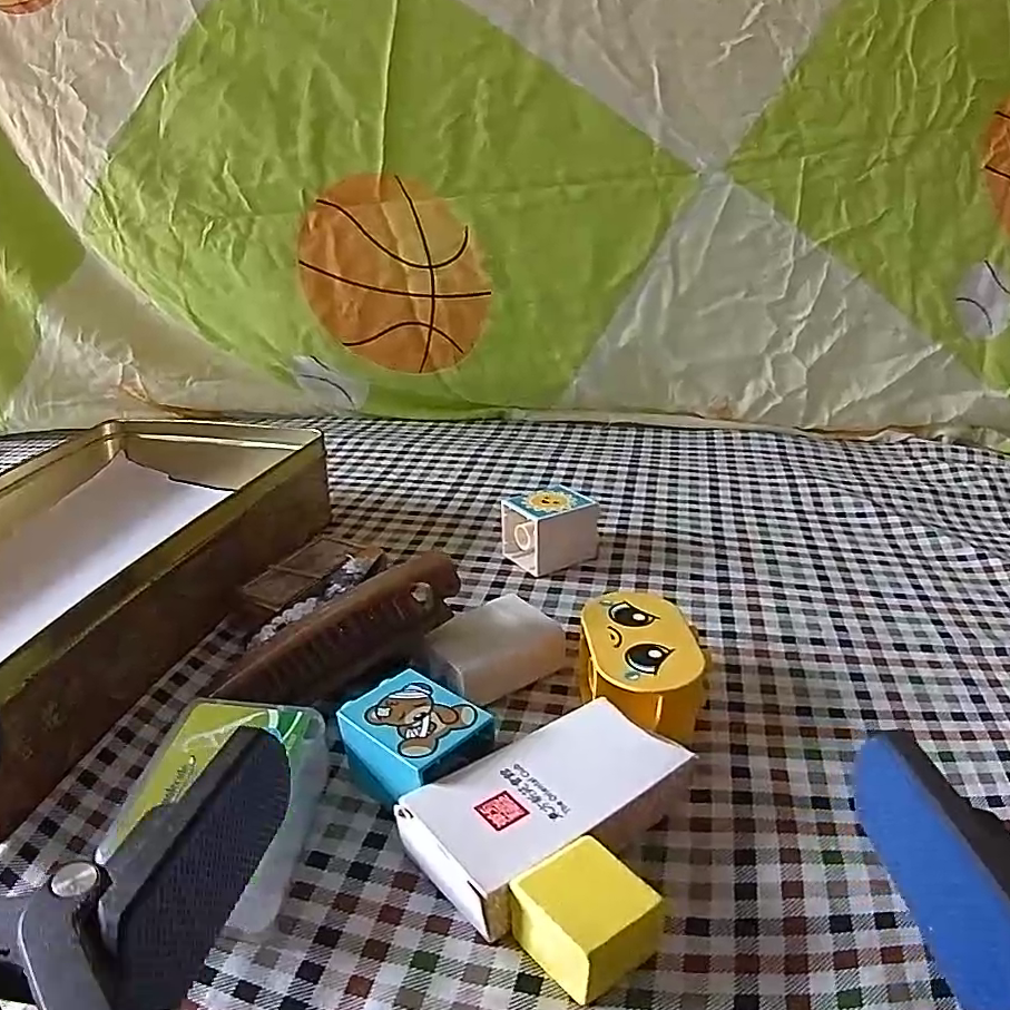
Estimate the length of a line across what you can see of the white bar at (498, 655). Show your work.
Actual size ≈ 3.6 cm
Edges: (474, 608), (517, 690)
Size in the image = √((517 − 474)² + (690 − 608)²) = 93 px
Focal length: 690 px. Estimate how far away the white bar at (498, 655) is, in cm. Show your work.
Distance from the camera = focal length × actual size / size in the image = 690 × 3.6 / 93 = 26.7 cm
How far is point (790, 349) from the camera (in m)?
0.51
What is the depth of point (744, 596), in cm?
32.2
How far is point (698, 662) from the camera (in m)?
0.23
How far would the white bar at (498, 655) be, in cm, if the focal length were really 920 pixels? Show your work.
Distance from the camera = focal length × actual size / size in the image = 920 × 3.6 / 93 = 35.6 cm
